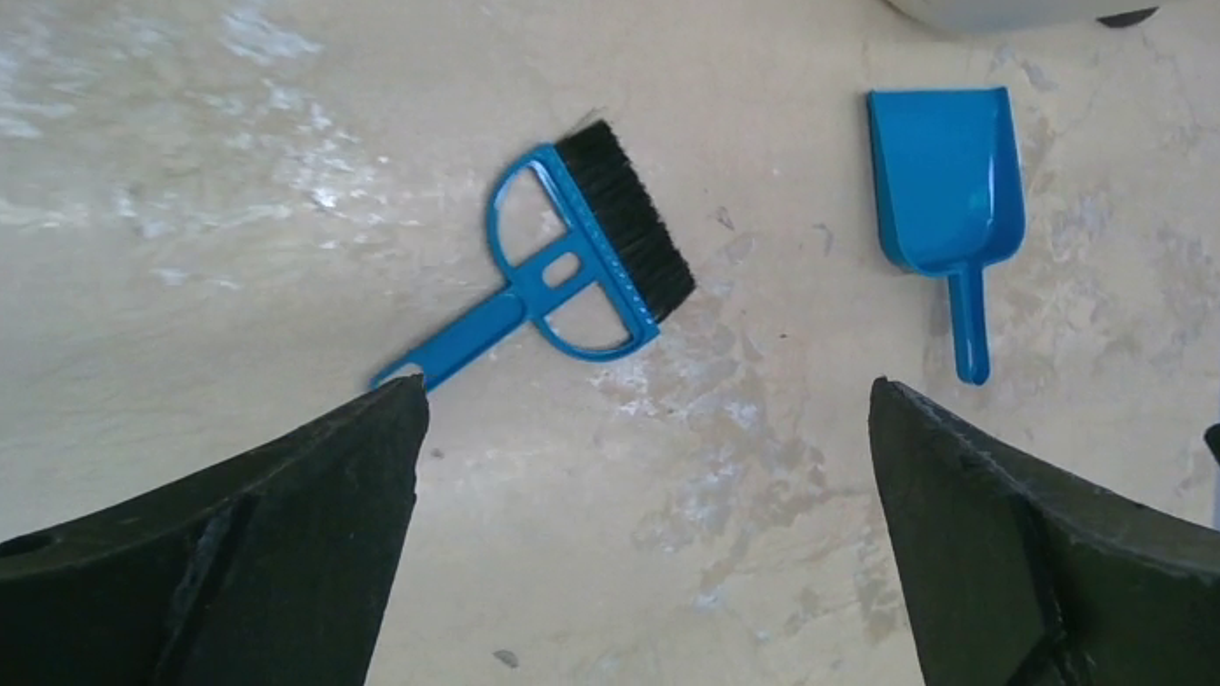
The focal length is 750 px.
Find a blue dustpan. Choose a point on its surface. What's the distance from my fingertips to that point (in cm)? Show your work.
Where the fingertips would meet: pixel (646, 396), depth ~ 14.8 cm
Blue dustpan: pixel (951, 203), depth ~ 47.9 cm
Forward = object depth - fingertip depth = 47.9 - 14.8 = 33.1 cm
Right of the fingertips ~ 17.7 cm
Down from the fingertips ~ -6.8 cm
Straight-line distance = sqrt(forward**2 + right**2 + down**2) = sqrt(33.1**2 + 17.7**2 + (-6.8)**2) = 38.1 cm
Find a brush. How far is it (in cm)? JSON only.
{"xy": [631, 261], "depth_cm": 36.4}
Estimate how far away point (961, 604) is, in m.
0.100
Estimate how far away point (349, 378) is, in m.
0.309
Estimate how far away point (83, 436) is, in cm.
26.5
